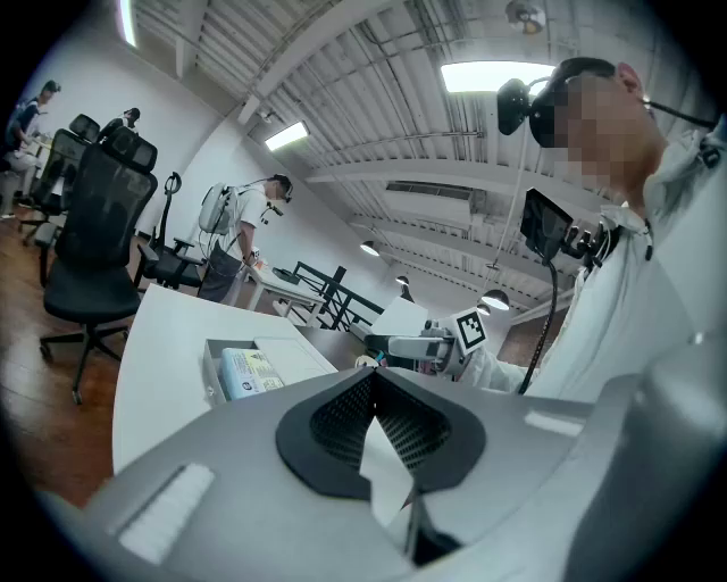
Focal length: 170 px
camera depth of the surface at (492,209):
210 centimeters.
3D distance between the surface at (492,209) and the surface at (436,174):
107 centimeters.
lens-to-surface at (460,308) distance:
451 centimeters.
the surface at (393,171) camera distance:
224 centimeters.
